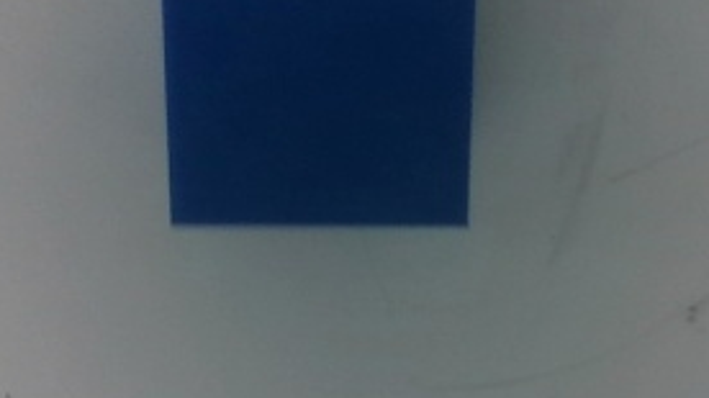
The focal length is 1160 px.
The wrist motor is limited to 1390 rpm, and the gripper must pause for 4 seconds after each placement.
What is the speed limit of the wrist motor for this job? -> The wrist motor is limited to 1390 rpm.
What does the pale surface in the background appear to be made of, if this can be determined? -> Unclear; a smooth, hard-looking material
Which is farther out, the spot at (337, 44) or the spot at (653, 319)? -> the spot at (653, 319)
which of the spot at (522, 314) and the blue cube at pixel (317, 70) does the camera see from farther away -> the spot at (522, 314)
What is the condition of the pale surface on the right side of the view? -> Marked with faint scuffs and lines
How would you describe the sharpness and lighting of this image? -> Dim and slightly blurry
